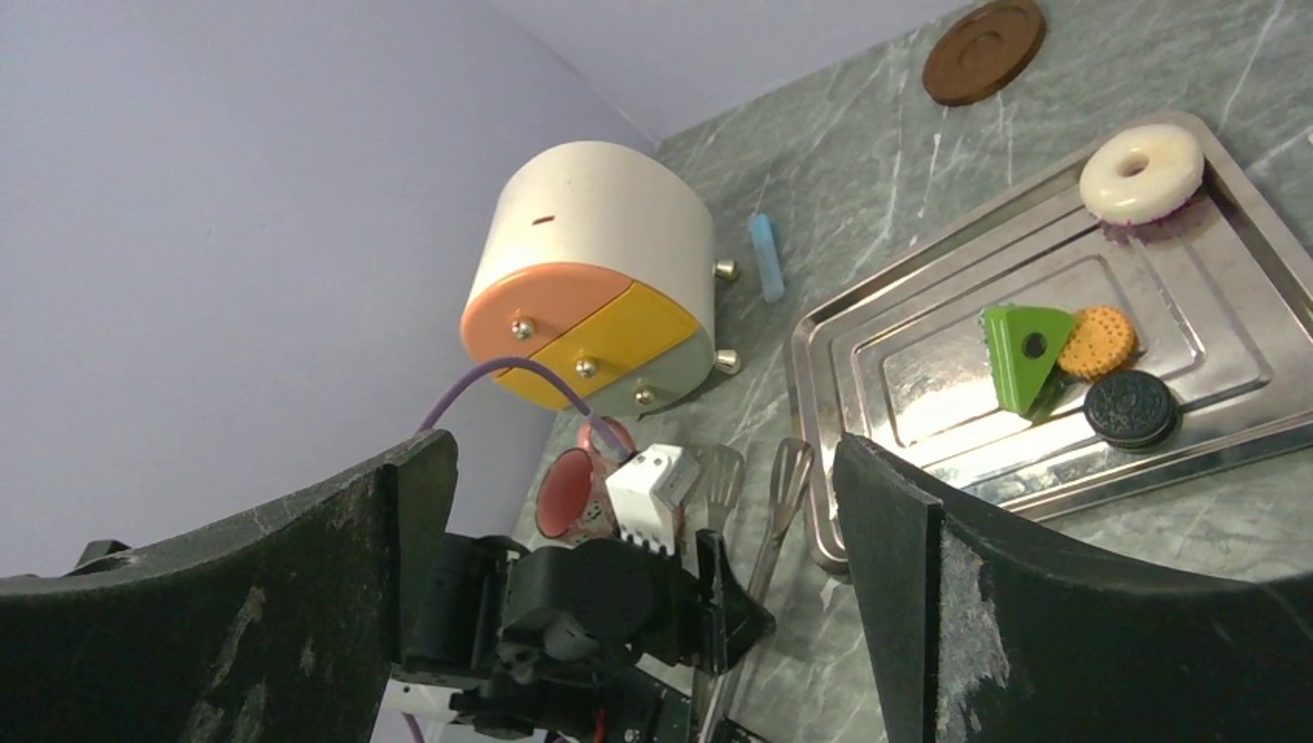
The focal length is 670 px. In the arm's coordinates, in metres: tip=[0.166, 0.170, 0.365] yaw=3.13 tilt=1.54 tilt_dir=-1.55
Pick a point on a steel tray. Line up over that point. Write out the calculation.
Steel tray: pixel (891, 383)
Where the gripper would land: (1148, 697)
Error right in the picture: about -0.093 m
Error up in the picture: about 0.250 m
Picture right, in the arm's axes = (cos(yaw), sin(yaw)) = (cos(3.13), sin(3.13)) = (-1.000, 0.012)
Picture up, in the arm's axes = (-sin(yaw), cos(yaw)) = (-0.012, -1.000)
Move = error right * picture right + error up * picture up = -0.093 * (-1.000, 0.012) + 0.250 * (-0.012, -1.000) = (0.090, -0.251) m
Target = tip + move = (0.166, 0.170) + (0.090, -0.251) = (0.256, -0.081) m
Length of the move = sqrt(0.090^2 + (-0.251)^2) = 0.267 m
Lined up before moving (within 0.02 m)? 0.267 >= 0.02, so no
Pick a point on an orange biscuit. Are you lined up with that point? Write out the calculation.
Orange biscuit: pixel (1101, 344)
Where the gripper would land: (1148, 697)
Error right in the picture: about 0.056 m, after correcting for the viewing angle (in raw pixels, the point is left of the landing spot)
Error up in the picture: about 0.196 m
Picture right, in the arm's axes = (cos(yaw), sin(yaw)) = (cos(3.13), sin(3.13)) = (-1.000, 0.012)
Picture up, in the arm's axes = (-sin(yaw), cos(yaw)) = (-0.012, -1.000)
Move = error right * picture right + error up * picture up = 0.056 * (-1.000, 0.012) + 0.196 * (-0.012, -1.000) = (-0.058, -0.195) m
Target = tip + move = (0.166, 0.170) + (-0.058, -0.195) = (0.108, -0.025) m
Length of the move = sqrt((-0.058)^2 + (-0.195)^2) = 0.203 m
Lined up (within 0.02 m)? 0.203 >= 0.02, so no
